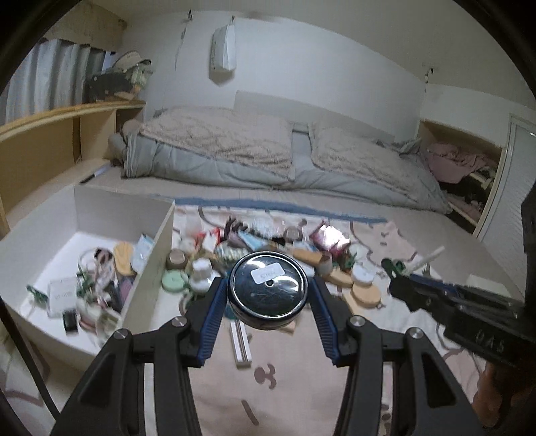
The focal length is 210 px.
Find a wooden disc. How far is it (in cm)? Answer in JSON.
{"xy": [123, 258], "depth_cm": 30.6}
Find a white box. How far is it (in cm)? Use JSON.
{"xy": [151, 268], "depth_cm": 23.7}
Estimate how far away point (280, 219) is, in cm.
54.4
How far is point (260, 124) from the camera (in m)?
0.930
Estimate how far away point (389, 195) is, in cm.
92.1
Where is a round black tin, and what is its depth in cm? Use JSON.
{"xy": [268, 288], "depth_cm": 11.2}
